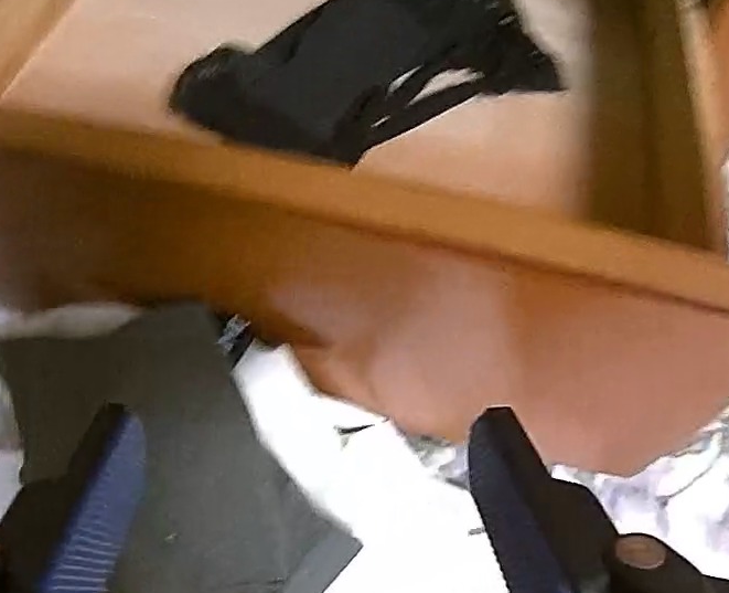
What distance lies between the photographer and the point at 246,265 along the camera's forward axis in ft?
0.68

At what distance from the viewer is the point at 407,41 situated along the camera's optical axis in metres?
0.32

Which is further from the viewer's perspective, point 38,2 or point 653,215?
point 38,2

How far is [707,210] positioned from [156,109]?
258 mm

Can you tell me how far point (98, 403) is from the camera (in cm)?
22.5

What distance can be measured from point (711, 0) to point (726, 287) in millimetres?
196

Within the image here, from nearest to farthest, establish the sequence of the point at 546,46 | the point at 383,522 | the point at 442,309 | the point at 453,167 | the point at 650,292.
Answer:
the point at 650,292
the point at 442,309
the point at 383,522
the point at 453,167
the point at 546,46

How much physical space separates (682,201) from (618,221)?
0.04 m

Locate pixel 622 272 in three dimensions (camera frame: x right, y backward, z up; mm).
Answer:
(68, -168, 5)

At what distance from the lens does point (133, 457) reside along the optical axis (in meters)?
0.11

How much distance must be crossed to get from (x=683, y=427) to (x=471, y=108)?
7.25 inches

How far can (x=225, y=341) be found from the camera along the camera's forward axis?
0.770 ft

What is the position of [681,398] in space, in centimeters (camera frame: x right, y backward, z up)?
(10.7, -20.9, -3.6)

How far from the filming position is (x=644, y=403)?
21.9 centimetres

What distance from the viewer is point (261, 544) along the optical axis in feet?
0.78

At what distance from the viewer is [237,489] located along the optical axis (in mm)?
232

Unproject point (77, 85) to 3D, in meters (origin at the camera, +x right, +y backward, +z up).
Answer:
(-0.154, -0.328, 0.112)

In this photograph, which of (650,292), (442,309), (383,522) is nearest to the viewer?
(650,292)

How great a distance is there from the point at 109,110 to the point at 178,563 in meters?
0.22

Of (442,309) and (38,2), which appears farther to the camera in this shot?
(38,2)

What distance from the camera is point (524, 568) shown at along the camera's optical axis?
0.09 meters

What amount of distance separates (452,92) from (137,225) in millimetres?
186

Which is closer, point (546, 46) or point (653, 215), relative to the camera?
point (653, 215)
